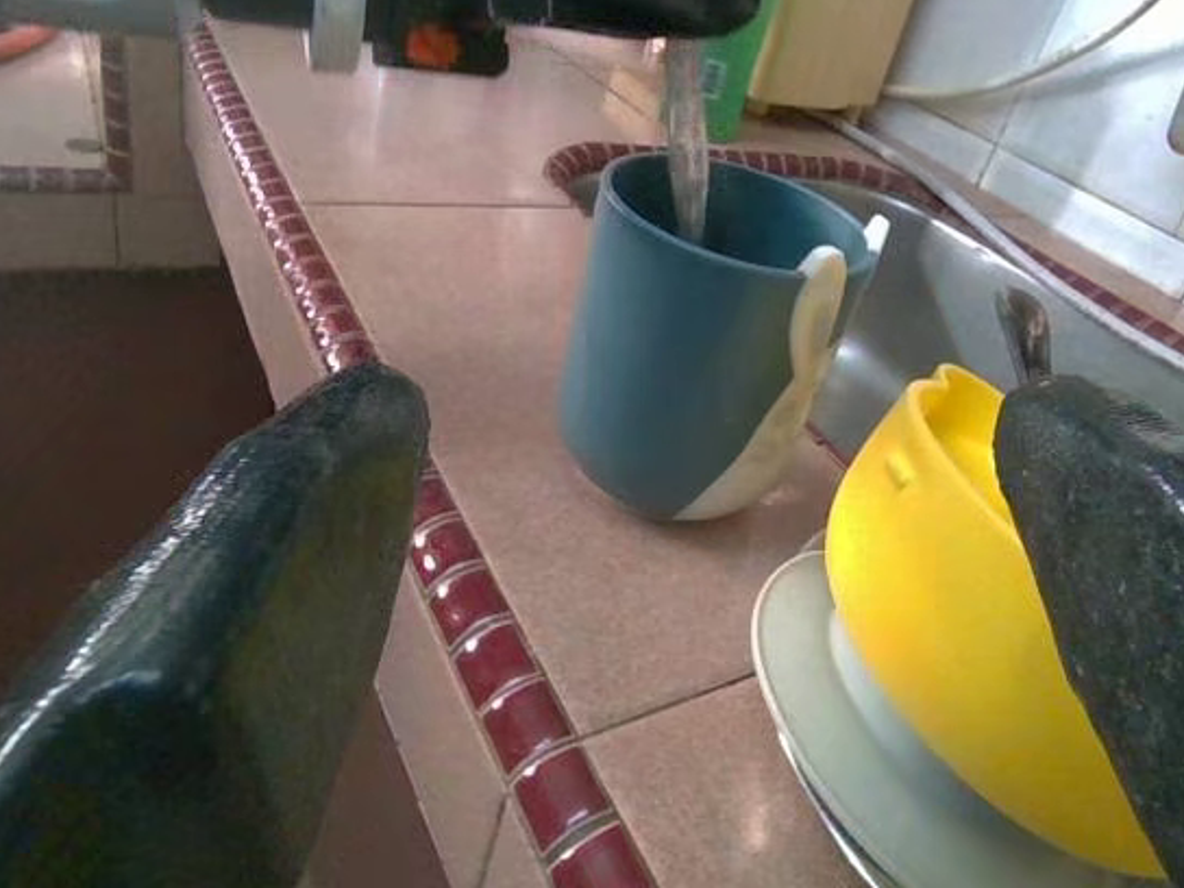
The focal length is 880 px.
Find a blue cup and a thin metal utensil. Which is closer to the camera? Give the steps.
Blue cup: at (704, 344), depth ≈ 23.3 cm
Thin metal utensil: at (688, 157), depth ≈ 26.7 cm
Comparison: 23.3 < 26.7
Closer to the camera: blue cup
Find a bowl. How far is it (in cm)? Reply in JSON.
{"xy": [934, 593], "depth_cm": 15.7}
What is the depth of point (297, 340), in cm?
34.5
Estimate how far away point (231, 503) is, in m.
0.07
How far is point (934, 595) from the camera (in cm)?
15.7
